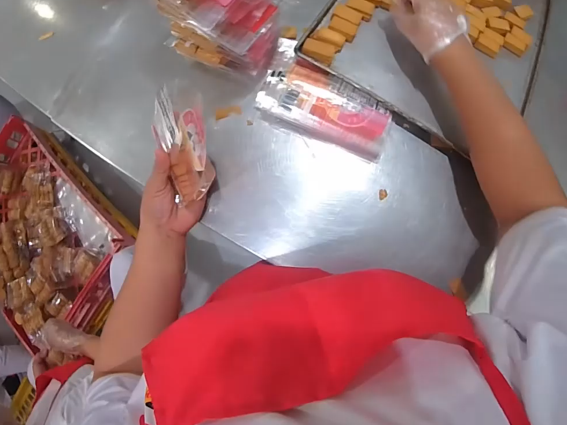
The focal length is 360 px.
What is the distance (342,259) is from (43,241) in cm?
107.4

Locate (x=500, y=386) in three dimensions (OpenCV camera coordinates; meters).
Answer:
(0.132, 0.114, 0.172)

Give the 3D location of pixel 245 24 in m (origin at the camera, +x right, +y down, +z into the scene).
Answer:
(-0.042, -0.201, 0.343)

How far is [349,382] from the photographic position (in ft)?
0.684

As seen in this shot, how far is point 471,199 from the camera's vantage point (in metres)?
0.411

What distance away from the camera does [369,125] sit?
1.320 feet

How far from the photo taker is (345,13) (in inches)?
16.18

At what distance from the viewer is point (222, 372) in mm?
232

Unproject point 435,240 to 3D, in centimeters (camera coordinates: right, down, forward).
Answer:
(18.6, 3.8, 40.9)

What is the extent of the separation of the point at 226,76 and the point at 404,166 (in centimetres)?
26.4

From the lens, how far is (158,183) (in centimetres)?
37.3

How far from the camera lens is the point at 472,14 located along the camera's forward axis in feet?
1.354

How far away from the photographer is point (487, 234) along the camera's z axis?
1.347 ft

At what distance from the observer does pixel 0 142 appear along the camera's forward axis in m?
1.043
